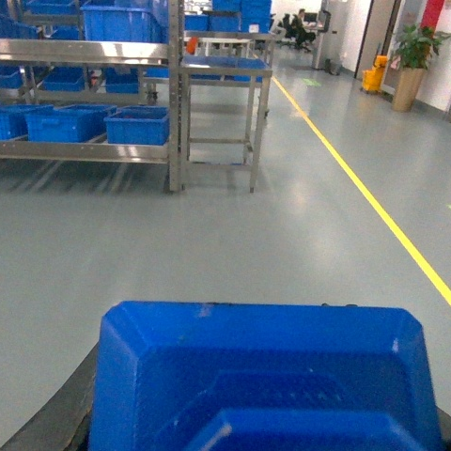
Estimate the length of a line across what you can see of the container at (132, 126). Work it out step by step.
Physical size ≈ 36.5 cm
Edge pixels: (106, 126), (168, 126)
Size in pixels = 168 - 106 = 62 px
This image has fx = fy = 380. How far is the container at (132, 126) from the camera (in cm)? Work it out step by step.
Distance from the camera = focal length * physical size / size in pixels = 380 * 36.5 / 62 = 223.7 cm
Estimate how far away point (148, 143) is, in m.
2.275
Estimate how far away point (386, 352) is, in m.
0.063
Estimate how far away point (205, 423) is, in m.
0.063
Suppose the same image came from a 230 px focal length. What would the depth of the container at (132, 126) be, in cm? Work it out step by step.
Distance from the camera = focal length * physical size / size in pixels = 230 * 36.5 / 62 = 135.4 cm
